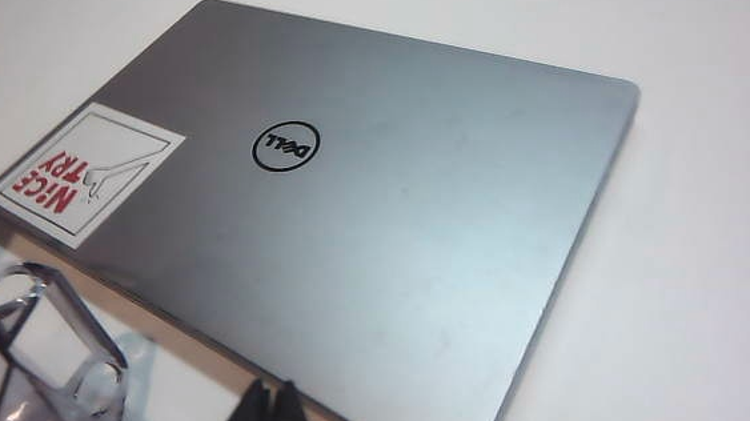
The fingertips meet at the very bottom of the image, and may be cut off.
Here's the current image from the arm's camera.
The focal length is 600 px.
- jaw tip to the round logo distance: 25.7 cm
